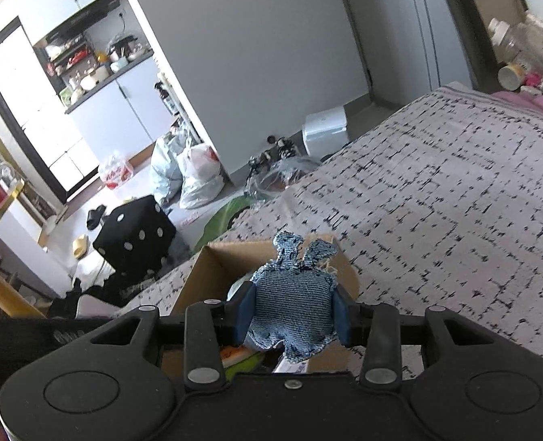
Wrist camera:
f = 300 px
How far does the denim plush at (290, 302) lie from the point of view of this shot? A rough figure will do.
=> About 5 in.
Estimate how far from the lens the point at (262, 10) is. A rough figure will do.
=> About 43 in.
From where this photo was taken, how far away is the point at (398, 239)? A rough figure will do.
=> About 13 in.
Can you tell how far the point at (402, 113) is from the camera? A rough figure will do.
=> About 20 in.
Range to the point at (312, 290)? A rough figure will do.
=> About 5 in.
